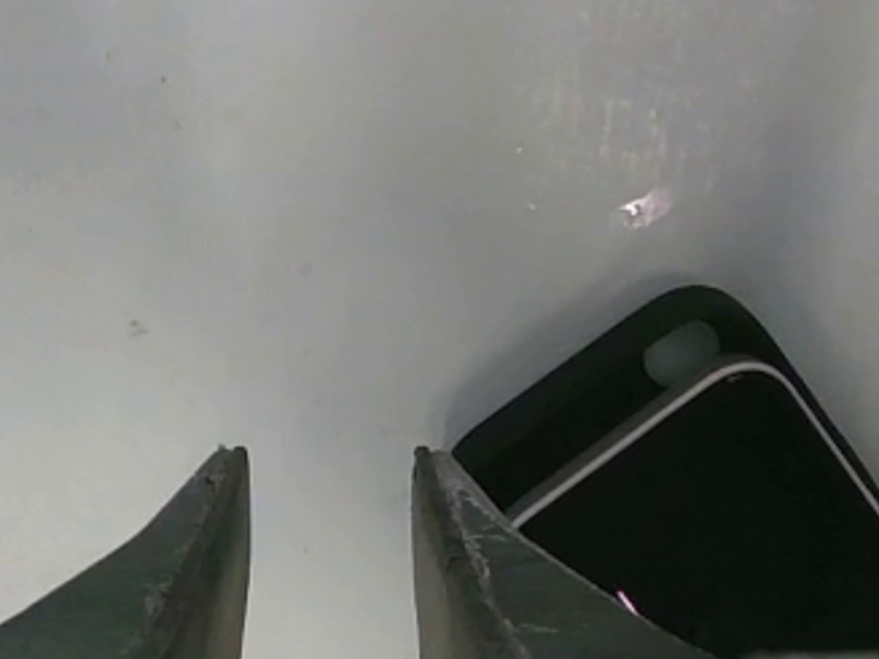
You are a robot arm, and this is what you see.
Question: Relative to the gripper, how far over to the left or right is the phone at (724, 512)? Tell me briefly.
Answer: Estimate: 0.085 metres to the right.

